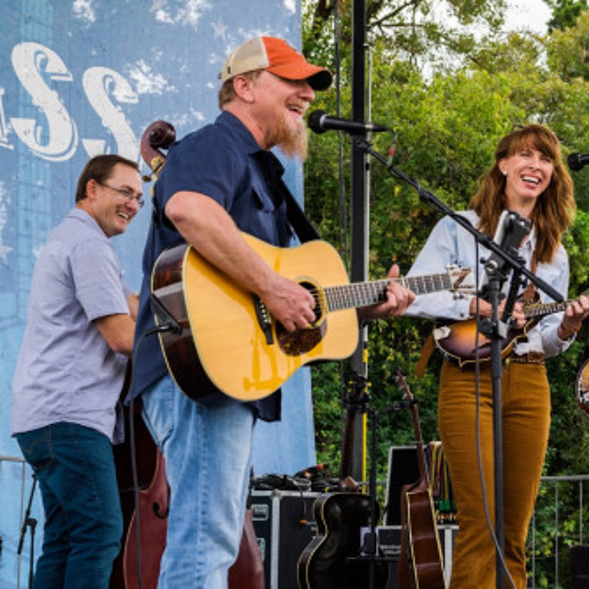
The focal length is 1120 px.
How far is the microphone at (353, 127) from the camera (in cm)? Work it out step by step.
Edge pixels: (308, 114), (390, 131)
True size across the view ≈ 27.4 cm
Size in pixels = √((390 − 308)² + (131 − 114)²) = 84 px
Depth = focal length × true size ÷ size in pixels = 1120 × 27.4 ÷ 84 = 365.3 cm
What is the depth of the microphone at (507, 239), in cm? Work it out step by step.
Edge pixels: (514, 212), (501, 268)
True size across the view ≈ 18.5 cm
Size in pixels = √((514 − 501)² + (268 − 212)²) = 57 px
Depth = focal length × true size ÷ size in pixels = 1120 × 18.5 ÷ 57 = 363.5 cm
